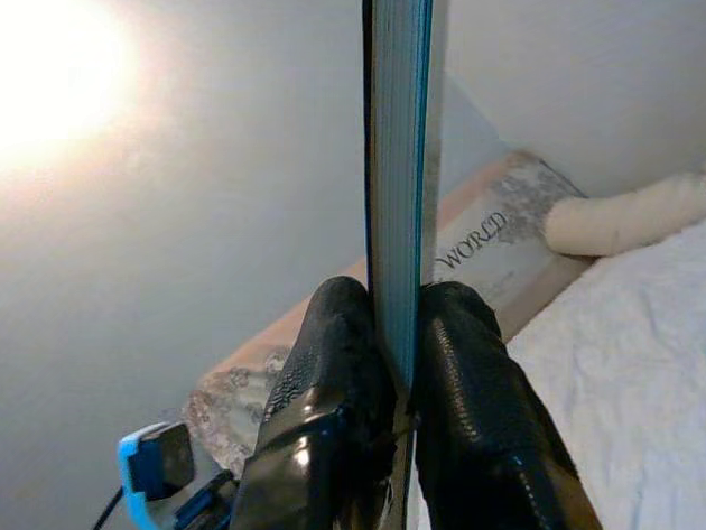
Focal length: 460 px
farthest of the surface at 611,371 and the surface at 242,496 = the surface at 611,371
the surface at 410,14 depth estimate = 2.6in
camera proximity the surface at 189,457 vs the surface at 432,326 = the surface at 432,326
